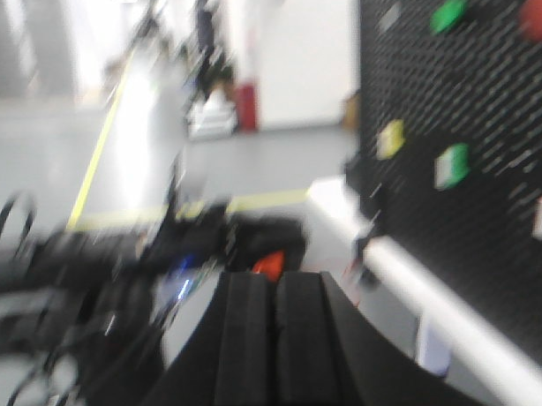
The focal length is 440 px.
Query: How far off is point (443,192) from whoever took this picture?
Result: Point (443,192) has a depth from the camera of 52 cm.
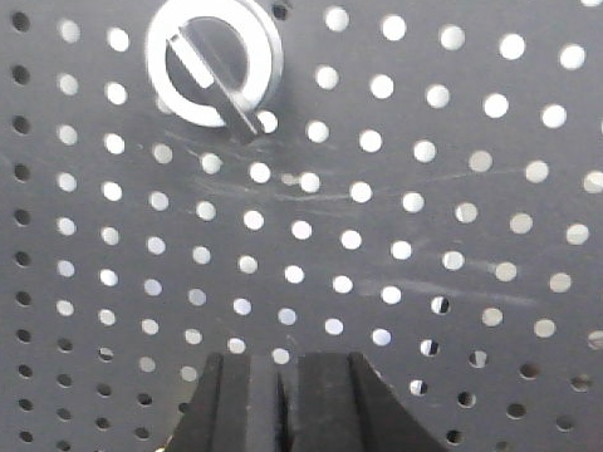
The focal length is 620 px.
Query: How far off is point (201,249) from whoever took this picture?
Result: Point (201,249) has a depth from the camera of 22 cm.
